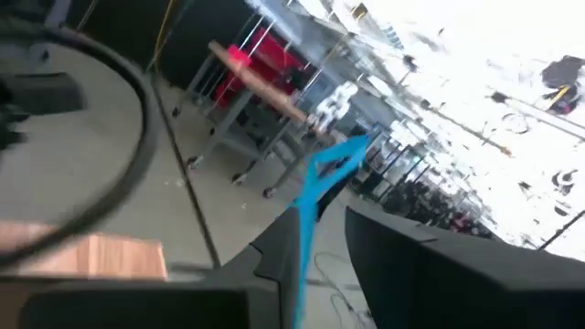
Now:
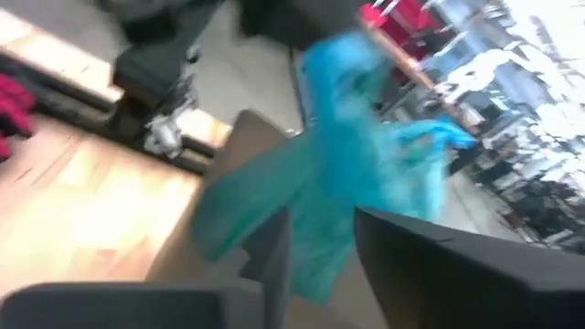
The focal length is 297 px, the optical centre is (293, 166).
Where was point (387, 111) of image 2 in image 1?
[268, 144]
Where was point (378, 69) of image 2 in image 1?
moved
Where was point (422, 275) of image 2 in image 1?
on the gripper
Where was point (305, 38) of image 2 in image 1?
moved
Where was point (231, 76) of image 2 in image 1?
[85, 131]
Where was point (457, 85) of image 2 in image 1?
[324, 115]
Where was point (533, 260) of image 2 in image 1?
on the gripper
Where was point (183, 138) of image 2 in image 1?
out of view
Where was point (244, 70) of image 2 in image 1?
[103, 122]
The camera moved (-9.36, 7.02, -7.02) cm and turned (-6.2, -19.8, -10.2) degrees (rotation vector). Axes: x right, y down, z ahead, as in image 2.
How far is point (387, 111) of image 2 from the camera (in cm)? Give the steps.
Same point in image 1: (268, 144)
Lens distortion: small
Without the rotation = (268, 144) rotated by (6.2, 19.8, 10.2) degrees = (380, 115)
Shift in x = 380 - 387 = -7 px, too small to triangulate
Depth by eye ≈ 332.1 cm
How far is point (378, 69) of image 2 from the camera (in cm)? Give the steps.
Same point in image 1: it moved, so can't triangulate
Depth by eye ≈ 14.4 cm
